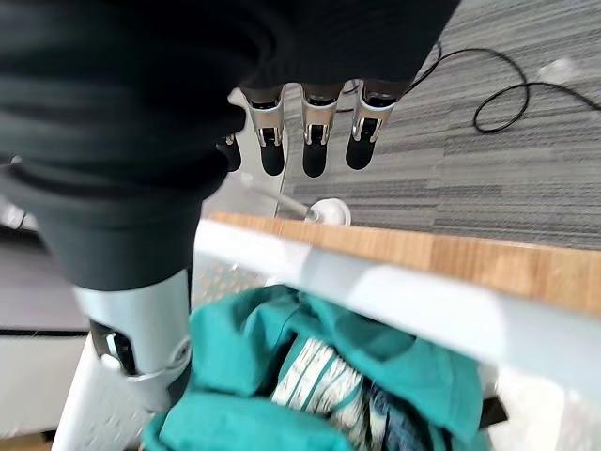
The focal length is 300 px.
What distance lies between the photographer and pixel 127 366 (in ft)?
0.208

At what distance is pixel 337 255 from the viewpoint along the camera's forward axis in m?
0.101

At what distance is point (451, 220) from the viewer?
0.567 meters

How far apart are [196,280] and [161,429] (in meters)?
0.094

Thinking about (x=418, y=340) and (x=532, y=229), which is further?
(x=532, y=229)

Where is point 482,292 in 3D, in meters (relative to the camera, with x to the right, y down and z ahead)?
(0.045, 0.012, 0.068)

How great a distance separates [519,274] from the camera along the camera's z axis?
0.062 metres

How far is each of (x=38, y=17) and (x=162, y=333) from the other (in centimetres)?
5.4

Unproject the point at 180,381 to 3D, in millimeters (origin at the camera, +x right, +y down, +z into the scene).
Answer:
(-27, 37, 76)

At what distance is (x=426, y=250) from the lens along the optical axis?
7.7cm

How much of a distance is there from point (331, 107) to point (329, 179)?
2.091 feet

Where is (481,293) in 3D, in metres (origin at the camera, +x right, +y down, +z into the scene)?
(0.045, 0.012, 0.069)

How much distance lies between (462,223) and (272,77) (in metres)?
0.574

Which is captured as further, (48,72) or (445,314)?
(445,314)

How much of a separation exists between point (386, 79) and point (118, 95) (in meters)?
0.082

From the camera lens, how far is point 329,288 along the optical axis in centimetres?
10.0

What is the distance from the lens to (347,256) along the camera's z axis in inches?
3.83

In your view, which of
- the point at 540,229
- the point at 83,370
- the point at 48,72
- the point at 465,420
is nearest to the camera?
the point at 48,72

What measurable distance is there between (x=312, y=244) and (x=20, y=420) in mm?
294

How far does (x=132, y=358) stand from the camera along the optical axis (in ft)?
0.206

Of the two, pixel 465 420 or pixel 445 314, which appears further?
pixel 465 420

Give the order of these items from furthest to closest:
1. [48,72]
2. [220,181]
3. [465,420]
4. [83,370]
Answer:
1. [83,370]
2. [465,420]
3. [220,181]
4. [48,72]

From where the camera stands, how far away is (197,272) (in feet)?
0.707
